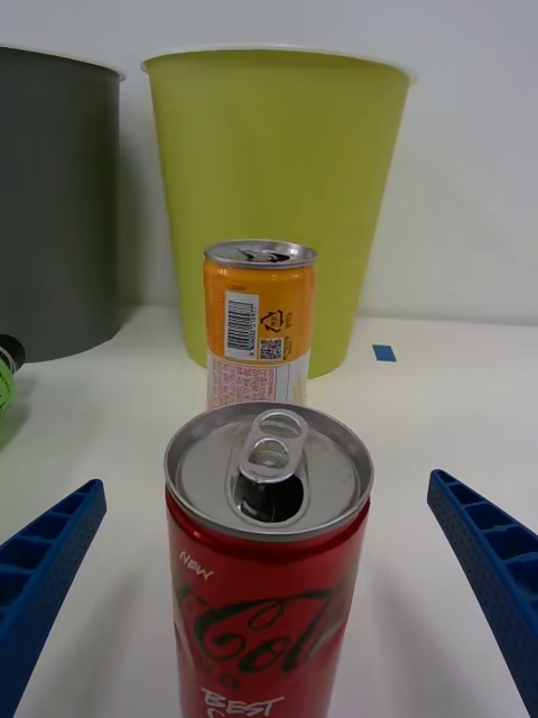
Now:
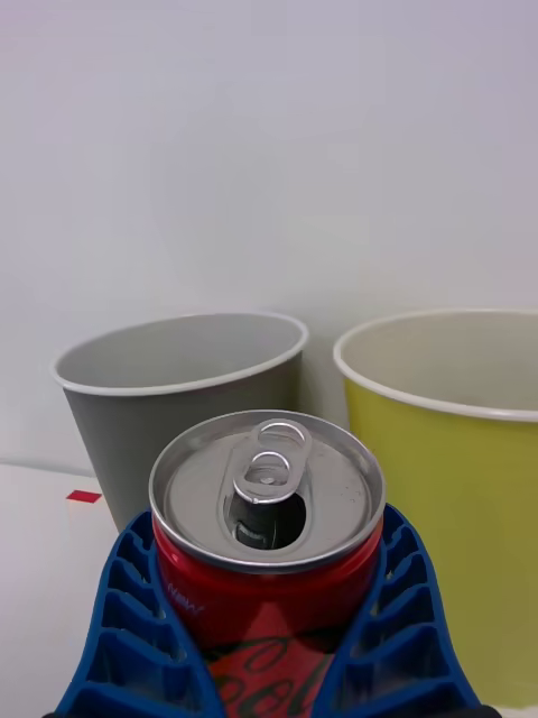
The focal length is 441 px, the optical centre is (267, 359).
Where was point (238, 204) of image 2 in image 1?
out of view
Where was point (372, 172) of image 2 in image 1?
out of view
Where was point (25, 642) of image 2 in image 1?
out of view
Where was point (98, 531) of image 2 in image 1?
out of view
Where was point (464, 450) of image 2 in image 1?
[244, 110]
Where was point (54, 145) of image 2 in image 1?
out of view
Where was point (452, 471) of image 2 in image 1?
[236, 138]
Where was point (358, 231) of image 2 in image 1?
out of view
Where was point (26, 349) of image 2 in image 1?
out of view
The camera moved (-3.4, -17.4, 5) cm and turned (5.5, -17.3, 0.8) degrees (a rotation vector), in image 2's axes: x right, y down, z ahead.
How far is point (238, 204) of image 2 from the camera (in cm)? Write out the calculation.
In image 1: out of view, so can't triangulate
Estimated depth ≈ 40.1 cm
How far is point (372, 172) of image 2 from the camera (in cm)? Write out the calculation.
In image 1: out of view, so can't triangulate
Estimated depth ≈ 35.4 cm
